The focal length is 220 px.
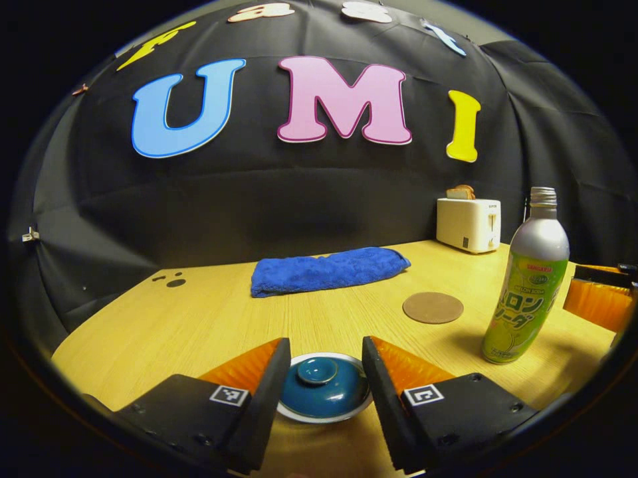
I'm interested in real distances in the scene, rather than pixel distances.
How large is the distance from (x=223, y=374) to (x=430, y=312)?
285 millimetres

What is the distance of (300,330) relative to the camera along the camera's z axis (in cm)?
26.9

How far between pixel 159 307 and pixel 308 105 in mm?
621

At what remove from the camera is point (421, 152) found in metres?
0.535

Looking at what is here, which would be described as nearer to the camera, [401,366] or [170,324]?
[401,366]

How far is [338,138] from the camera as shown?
19.22 inches

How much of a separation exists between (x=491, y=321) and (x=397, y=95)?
64.0 centimetres

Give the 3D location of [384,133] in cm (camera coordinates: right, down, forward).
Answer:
(17.4, -32.9, 49.4)

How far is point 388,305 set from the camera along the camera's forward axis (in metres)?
0.312

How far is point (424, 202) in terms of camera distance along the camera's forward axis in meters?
0.611

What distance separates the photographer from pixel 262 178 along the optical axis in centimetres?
49.8

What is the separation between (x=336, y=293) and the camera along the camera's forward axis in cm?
38.2

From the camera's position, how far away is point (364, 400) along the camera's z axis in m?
0.092

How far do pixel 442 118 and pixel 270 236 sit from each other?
681mm

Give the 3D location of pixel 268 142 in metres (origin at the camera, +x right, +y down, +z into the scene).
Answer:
(-0.125, -0.268, 0.462)

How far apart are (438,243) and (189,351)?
0.751 metres

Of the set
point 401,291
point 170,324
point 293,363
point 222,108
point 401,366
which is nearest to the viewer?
point 401,366

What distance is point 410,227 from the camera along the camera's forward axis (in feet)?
2.100

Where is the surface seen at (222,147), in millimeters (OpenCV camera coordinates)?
(-238, -257, 440)

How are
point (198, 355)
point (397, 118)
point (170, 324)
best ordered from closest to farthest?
point (198, 355)
point (170, 324)
point (397, 118)

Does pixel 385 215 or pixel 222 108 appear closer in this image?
pixel 222 108

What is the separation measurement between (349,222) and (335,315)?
1.148ft

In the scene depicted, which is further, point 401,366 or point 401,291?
point 401,291
